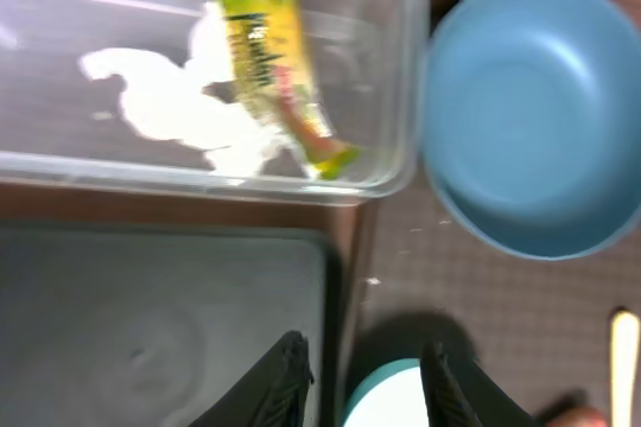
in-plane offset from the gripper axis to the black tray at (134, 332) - Left 6.1 inches and down 4.6 inches.
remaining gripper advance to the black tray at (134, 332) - 5.0 inches.
